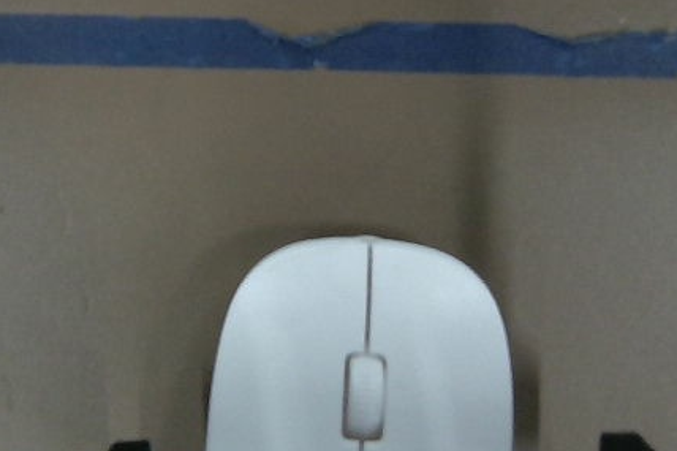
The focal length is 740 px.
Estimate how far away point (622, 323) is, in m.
0.15
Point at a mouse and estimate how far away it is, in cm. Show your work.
Location: (361, 442)
Opposite edges: (209, 401), (511, 401)
Size in pixels = 511 - 209 = 302 px
Actual size ~ 5.6 cm
Depth = focal length * actual size / size in pixels = 740 * 5.6 / 302 = 13.7 cm
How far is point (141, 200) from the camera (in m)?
0.15
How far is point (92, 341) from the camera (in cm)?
15.5
